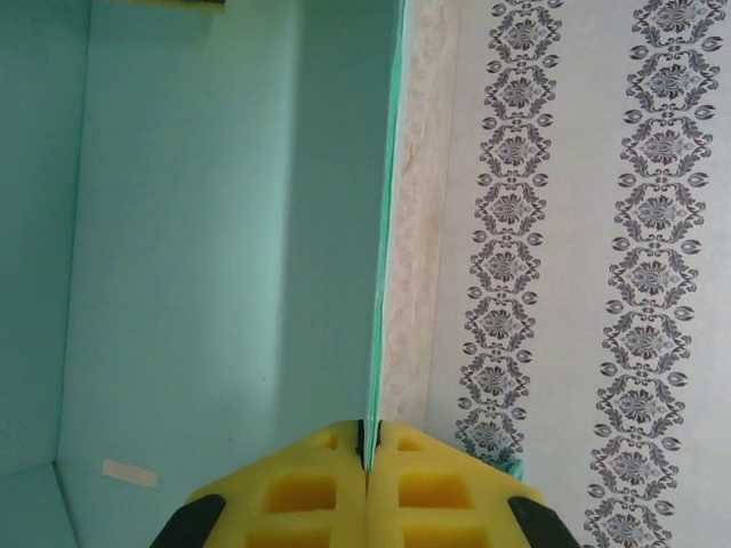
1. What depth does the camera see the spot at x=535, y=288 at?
Roughly 45.0 cm
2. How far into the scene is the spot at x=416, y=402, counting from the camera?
Roughly 46.0 cm
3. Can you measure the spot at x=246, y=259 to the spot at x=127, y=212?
Roughly 4.0 cm
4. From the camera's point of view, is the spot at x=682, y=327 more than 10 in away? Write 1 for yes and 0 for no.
1
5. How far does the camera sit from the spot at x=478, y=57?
Roughly 47.4 cm
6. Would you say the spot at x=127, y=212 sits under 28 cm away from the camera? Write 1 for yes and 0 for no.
1
